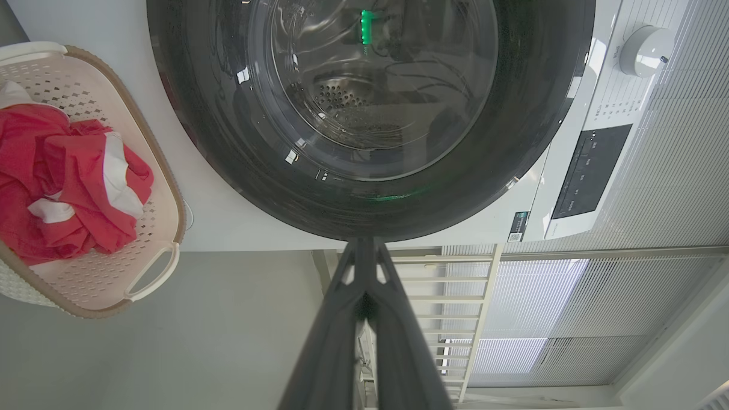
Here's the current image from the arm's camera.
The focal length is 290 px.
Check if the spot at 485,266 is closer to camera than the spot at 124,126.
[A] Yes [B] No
B
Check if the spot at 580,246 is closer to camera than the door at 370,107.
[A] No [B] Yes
A
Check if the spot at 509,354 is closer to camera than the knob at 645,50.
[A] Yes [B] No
B
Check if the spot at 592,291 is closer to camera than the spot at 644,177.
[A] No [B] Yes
A
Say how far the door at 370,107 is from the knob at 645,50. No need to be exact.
1ft
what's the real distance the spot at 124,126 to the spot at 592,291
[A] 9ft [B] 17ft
A
